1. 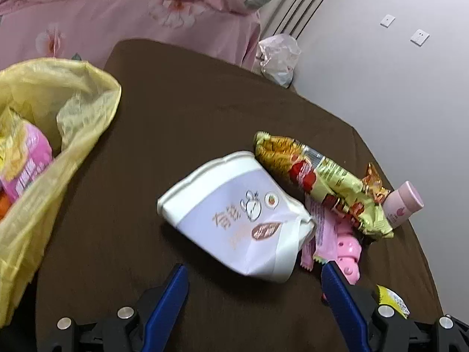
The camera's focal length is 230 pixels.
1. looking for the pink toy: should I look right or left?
right
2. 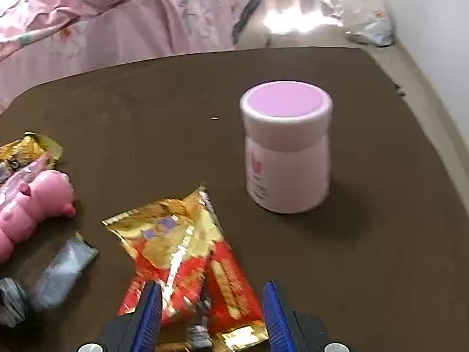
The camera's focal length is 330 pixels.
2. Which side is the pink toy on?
left
